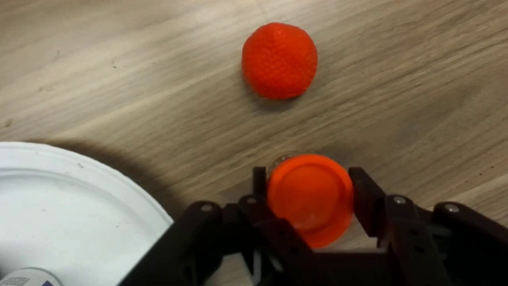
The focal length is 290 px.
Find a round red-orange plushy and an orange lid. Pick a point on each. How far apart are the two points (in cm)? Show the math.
Round red-orange plushy: pixel (279, 60), depth ~ 15.5 cm
Orange lid: pixel (312, 198), depth ~ 15.6 cm
Offset in the image plane ~ 7.6 cm
Depth offset = 15.6 - 15.5 = 0.1 cm
Straight-line distance = sqrt(offset in the image plane**2 + depth offset**2) = sqrt(7.6**2 + 0.1**2) = 7.6 cm
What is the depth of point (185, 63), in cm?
19.4
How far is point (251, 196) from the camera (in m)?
0.126
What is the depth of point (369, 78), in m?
0.202
